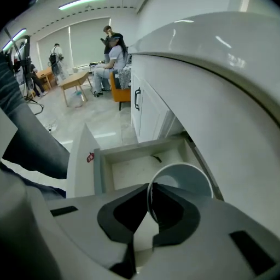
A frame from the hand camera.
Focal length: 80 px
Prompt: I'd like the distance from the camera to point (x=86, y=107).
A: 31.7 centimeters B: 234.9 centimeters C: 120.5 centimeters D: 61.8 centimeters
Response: C: 120.5 centimeters

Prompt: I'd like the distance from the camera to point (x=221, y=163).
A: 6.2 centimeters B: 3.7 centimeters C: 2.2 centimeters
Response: A: 6.2 centimeters

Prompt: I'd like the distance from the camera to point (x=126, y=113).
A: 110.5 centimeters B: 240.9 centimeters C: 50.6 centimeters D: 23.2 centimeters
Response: A: 110.5 centimeters

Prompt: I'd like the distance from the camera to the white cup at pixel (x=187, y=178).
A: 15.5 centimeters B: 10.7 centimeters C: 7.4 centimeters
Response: B: 10.7 centimeters

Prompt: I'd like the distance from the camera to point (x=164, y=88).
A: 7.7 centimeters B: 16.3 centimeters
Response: B: 16.3 centimeters

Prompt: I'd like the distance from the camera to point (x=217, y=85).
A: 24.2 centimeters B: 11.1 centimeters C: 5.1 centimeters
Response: C: 5.1 centimeters

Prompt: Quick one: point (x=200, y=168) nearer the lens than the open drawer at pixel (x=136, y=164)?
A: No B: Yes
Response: B: Yes

